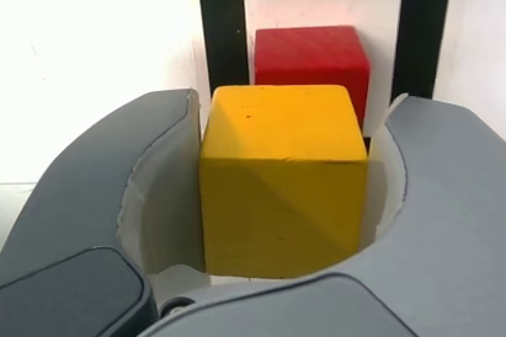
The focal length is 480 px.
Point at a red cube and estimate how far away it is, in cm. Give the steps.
Location: (302, 54)
Opposite edges: (255, 70), (368, 77)
Size in pixels = √((368 - 255)² + (77 - 70)²) = 113 px
Actual size ≈ 3.9 cm
Distance from the camera = focal length × actual size / size in pixels = 480 × 3.9 / 113 = 16.6 cm
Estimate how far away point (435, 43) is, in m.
0.197
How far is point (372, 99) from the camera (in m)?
0.213
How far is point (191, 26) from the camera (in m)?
0.204
